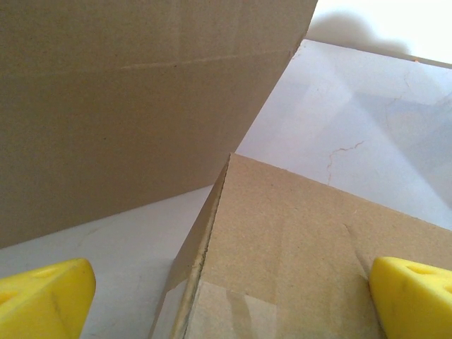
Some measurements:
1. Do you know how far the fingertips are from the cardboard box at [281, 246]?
My estimate: 19 mm.
